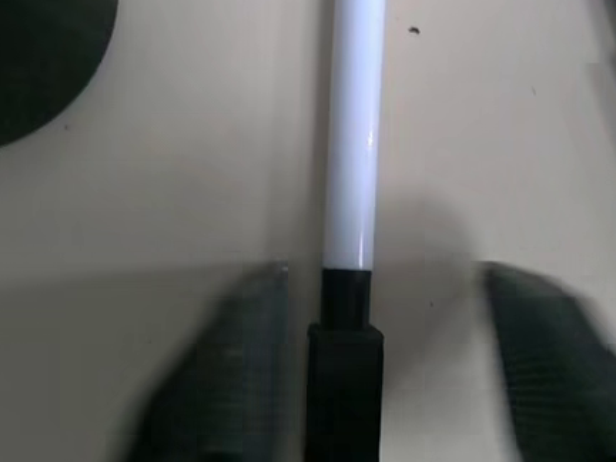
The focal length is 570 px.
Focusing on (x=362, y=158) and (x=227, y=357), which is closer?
(x=227, y=357)

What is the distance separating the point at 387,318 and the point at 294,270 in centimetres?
2.0

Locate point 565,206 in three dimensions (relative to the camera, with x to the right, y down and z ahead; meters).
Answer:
(0.051, -0.005, 0.110)

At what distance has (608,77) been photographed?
113 millimetres

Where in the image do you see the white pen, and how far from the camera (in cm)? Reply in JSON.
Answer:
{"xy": [354, 101], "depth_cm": 10.1}

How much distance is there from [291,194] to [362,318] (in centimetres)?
2.8

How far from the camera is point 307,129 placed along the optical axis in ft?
0.36

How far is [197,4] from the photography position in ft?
0.37

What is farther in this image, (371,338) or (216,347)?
(371,338)

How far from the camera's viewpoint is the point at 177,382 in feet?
0.23

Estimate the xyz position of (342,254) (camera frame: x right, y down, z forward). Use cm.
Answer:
(0.6, 0.4, 10.0)

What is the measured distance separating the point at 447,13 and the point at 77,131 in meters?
0.08

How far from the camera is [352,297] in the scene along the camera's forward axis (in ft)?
0.33

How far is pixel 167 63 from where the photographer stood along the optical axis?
11.1 centimetres

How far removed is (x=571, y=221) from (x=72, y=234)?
0.319 ft

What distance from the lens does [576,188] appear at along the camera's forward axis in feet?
0.36

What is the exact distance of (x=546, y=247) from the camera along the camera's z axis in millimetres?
109

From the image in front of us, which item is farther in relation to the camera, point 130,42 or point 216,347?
point 130,42
